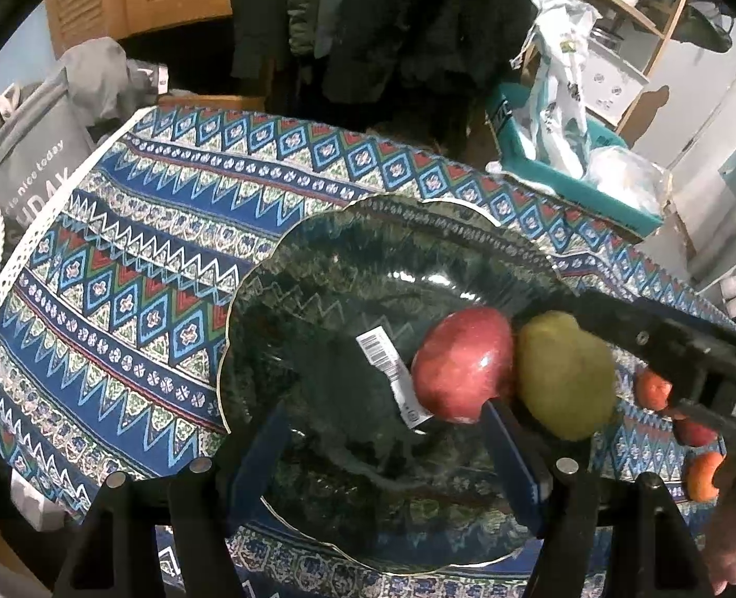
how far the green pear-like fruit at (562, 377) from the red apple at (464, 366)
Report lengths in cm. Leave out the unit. 5.5
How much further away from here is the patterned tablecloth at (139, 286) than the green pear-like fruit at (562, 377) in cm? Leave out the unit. 7.4
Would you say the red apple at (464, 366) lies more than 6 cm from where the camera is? yes
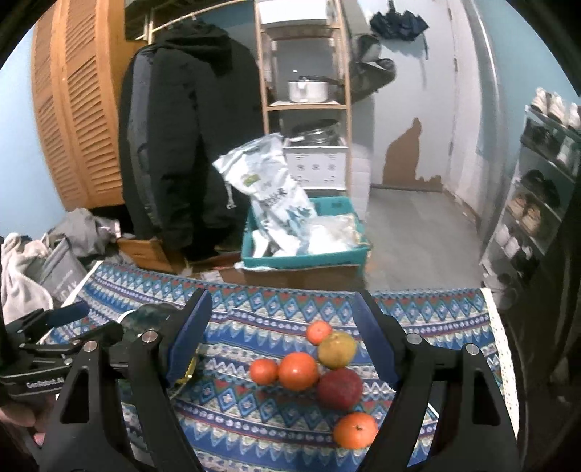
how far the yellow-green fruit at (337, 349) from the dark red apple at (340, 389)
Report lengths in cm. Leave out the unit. 6.2
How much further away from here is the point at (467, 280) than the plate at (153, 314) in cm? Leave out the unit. 40.5
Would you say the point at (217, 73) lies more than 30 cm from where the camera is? yes
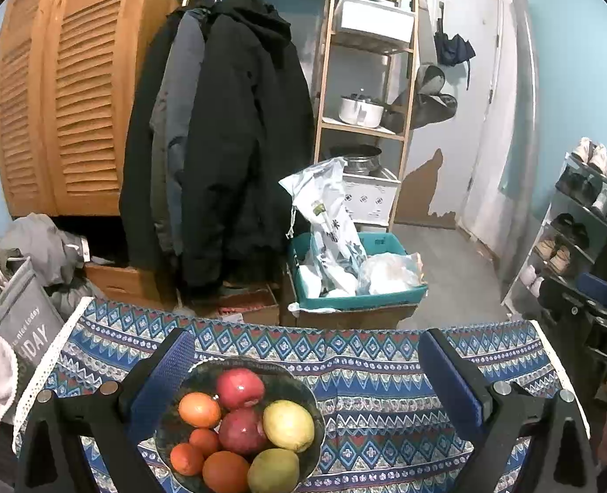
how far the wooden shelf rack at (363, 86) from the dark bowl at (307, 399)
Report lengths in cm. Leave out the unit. 108.2
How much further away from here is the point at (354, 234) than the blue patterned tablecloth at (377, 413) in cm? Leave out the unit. 44.5
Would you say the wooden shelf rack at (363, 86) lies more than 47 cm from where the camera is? yes
